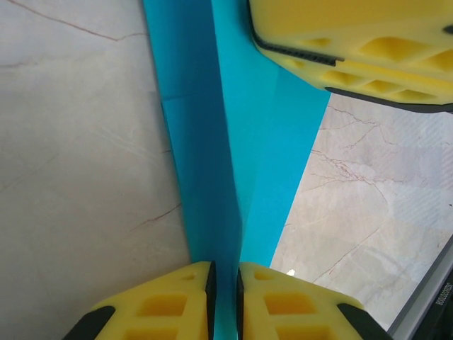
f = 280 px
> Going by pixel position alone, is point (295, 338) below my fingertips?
Yes.
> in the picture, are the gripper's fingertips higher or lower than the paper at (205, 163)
Lower.
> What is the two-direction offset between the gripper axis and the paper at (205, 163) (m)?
Left by 0.006 metres and up by 0.038 metres.
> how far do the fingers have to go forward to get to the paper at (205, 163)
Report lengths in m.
Roughly 0.008 metres.
